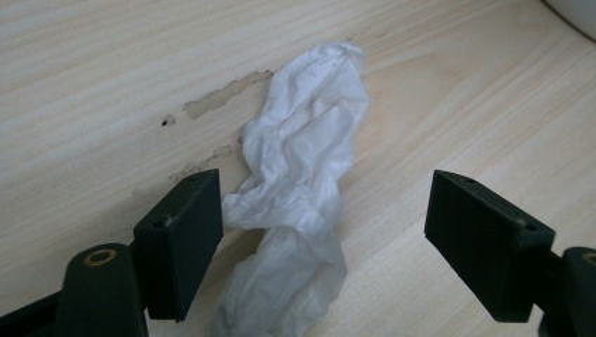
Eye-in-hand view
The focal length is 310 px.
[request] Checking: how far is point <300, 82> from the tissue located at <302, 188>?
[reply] Approx. 5.6 centimeters
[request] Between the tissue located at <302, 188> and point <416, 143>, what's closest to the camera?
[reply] The tissue located at <302, 188>
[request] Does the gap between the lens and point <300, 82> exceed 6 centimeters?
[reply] Yes
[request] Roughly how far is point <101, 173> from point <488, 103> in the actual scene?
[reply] Approx. 19.6 centimeters
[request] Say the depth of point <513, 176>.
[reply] Approx. 16.3 centimeters
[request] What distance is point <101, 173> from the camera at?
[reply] Approx. 12.3 centimeters
